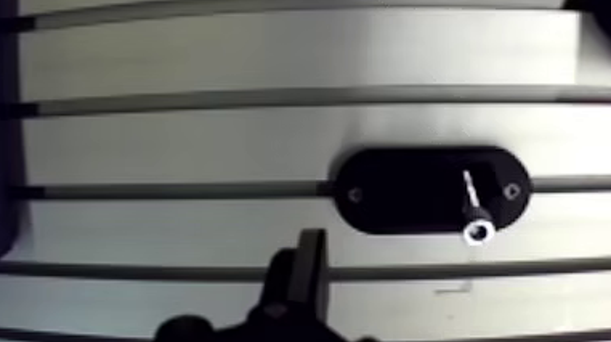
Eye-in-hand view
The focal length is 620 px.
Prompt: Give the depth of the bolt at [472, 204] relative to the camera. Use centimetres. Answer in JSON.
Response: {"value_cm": 28.9}

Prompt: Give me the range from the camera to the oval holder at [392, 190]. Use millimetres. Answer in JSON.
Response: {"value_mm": 315}

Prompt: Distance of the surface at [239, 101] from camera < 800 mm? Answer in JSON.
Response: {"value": true}

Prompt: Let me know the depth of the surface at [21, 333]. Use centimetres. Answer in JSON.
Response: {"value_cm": 38.0}

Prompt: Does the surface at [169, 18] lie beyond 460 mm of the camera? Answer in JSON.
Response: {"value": false}

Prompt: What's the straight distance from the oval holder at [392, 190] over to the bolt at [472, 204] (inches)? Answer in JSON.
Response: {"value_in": 1.8}

